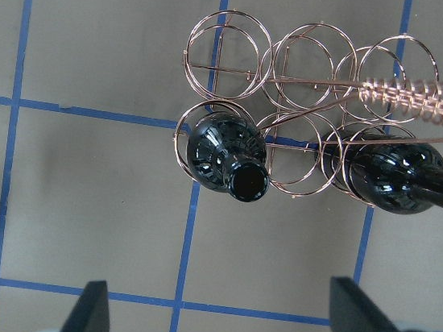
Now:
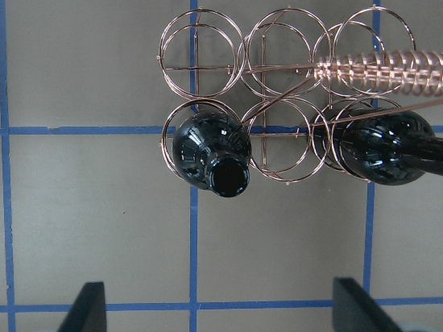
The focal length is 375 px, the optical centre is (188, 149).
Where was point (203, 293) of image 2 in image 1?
[189, 293]
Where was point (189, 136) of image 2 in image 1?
[207, 136]
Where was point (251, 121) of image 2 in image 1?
[267, 129]
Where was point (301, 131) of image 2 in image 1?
[310, 147]
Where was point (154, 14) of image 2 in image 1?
[183, 8]
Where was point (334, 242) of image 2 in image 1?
[326, 261]
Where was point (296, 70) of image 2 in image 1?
[315, 86]
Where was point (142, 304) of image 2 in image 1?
[127, 295]
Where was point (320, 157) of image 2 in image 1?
[326, 175]
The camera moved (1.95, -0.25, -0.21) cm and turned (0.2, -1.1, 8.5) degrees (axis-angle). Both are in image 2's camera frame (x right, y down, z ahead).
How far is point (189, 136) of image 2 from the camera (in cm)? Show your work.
Same point in image 1: (207, 136)
Lens distortion: small
With the camera's turn undone = (207, 136) rotated by (-0.2, 1.1, -8.5) degrees = (212, 134)
Shift in x = 212 - 189 = 23 px
Pixels from centre = 212 - 188 = 24 px
Depth = (focal length * move right - pixels from centre * move ahead) / shift = (375 * 1.95 - 24 * (-0.21)) / 23 = (731.25 - (-5.04)) / 23 = 736.29 / 23 = 32.0 cm
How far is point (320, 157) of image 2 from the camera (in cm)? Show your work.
Same point in image 1: (326, 175)
Lens distortion: small
With the camera's turn undone = (326, 175) rotated by (-0.2, 1.1, -8.5) degrees = (337, 155)
Shift in x = 337 - 320 = 17 px
Pixels from centre = 337 - 188 = 149 px
Depth = (focal length * move right - pixels from centre * move ahead) / shift = (375 * 1.95 - 149 * (-0.21)) / 17 = (731.25 - (-31.29)) / 17 = 762.54 / 17 = 44.9 cm
